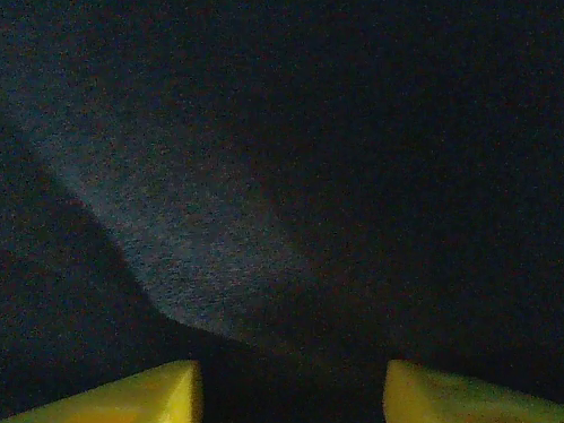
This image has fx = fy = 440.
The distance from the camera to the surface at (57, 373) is 4.0 in.
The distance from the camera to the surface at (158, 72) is 3.6 in.
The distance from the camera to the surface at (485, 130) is 3.2 in.
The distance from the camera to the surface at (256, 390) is 3.8 in.
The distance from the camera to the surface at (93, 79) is 3.7 in.
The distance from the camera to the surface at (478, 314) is 3.5 in.
